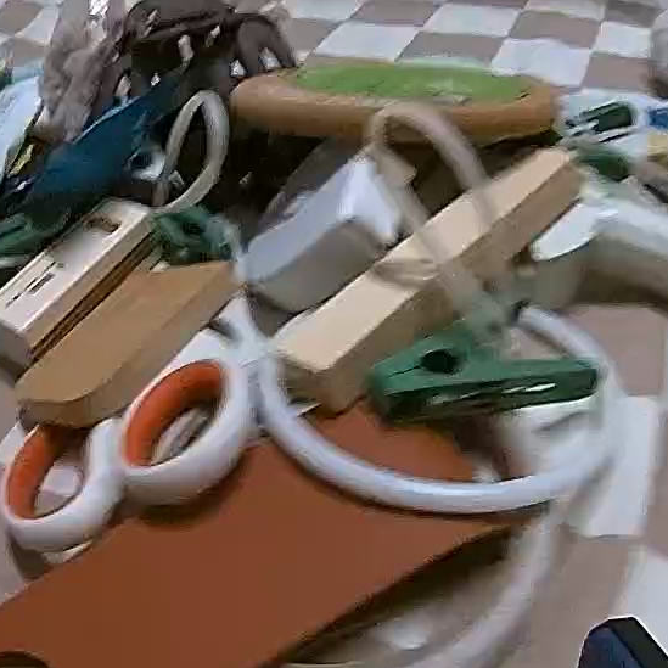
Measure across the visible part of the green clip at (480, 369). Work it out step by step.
Physical size ≈ 1.7 cm
Edges: (475, 335), (488, 415)
Apparent size = √((488 - 475)² + (415 - 335)²) = 81 px
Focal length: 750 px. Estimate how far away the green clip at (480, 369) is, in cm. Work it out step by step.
Distance from the camera = focal length · physical size / apparent size = 750 · 1.7 / 81 = 15.7 cm
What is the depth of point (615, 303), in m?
0.181
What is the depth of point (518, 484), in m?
0.133
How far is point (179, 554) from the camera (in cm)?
14.0
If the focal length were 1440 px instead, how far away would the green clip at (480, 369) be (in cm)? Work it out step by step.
Distance from the camera = focal length · physical size / apparent size = 1440 · 1.7 / 81 = 30.2 cm
